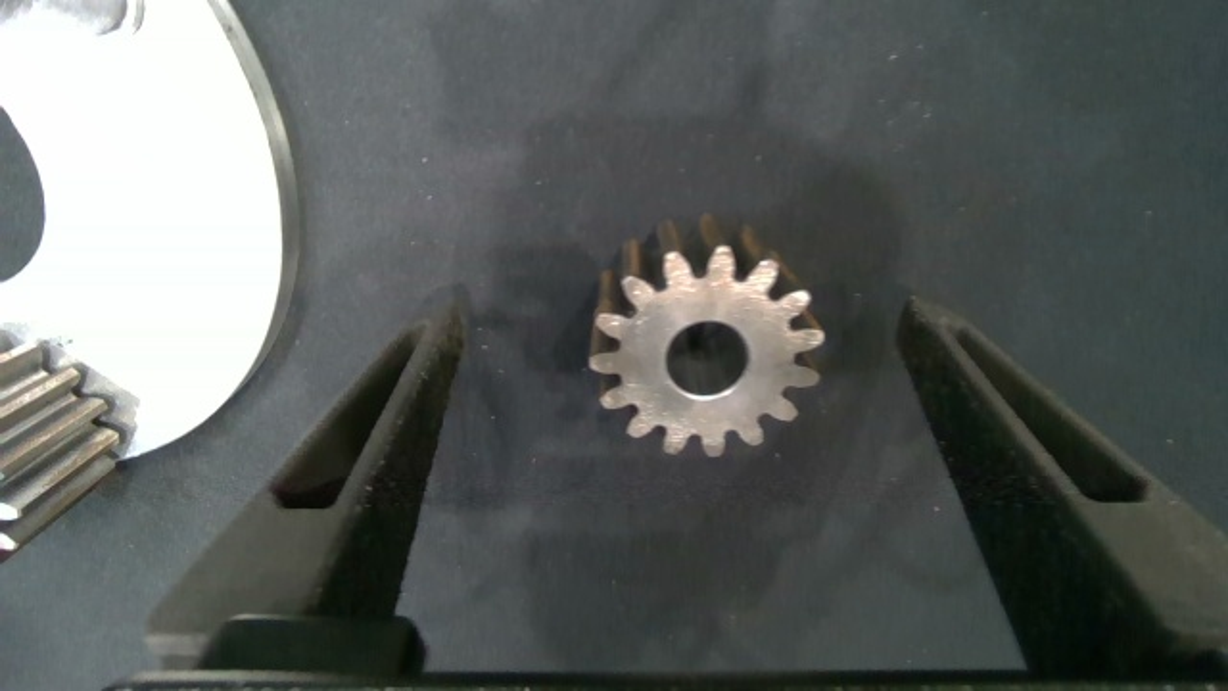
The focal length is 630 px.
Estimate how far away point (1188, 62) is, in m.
0.115
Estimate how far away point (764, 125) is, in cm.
12.0
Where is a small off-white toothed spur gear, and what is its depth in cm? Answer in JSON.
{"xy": [705, 361], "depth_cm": 12.8}
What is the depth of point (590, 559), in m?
0.164
